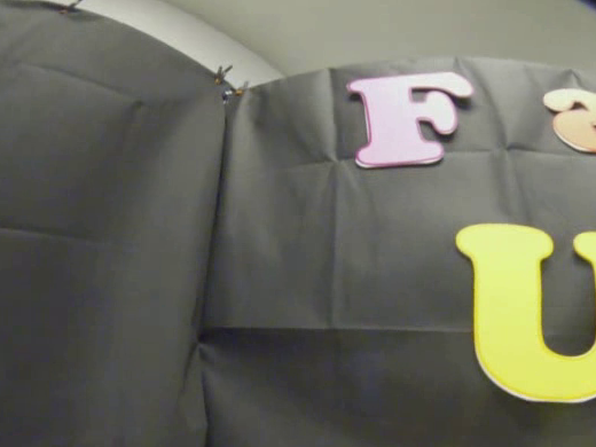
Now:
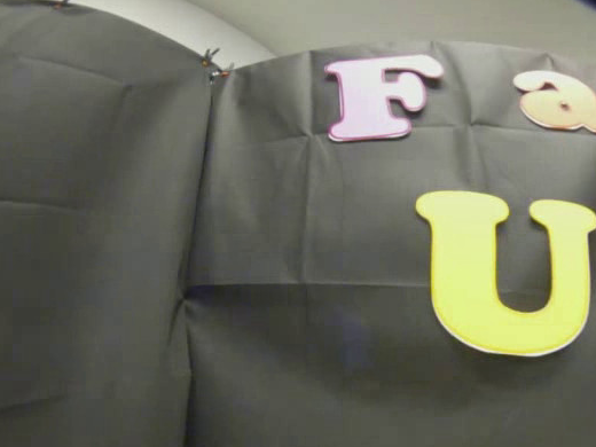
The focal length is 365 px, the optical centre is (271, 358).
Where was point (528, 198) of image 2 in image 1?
[571, 230]
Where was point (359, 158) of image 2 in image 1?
[390, 186]
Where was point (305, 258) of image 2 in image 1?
[335, 299]
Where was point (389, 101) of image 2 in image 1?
[418, 123]
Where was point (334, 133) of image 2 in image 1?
[361, 158]
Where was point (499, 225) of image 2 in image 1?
[543, 261]
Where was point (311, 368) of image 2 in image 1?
[341, 419]
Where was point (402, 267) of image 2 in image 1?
[442, 310]
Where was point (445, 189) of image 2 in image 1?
[486, 222]
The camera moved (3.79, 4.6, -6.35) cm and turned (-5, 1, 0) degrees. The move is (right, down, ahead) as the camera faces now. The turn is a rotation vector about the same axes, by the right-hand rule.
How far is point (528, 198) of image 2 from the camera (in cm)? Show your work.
In image 1: (571, 230)
Lens distortion: too large to triangulate
Depth ≈ 49.5 cm
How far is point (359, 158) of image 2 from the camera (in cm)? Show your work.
In image 1: (390, 186)
Lens distortion: too large to triangulate
Depth ≈ 66.4 cm
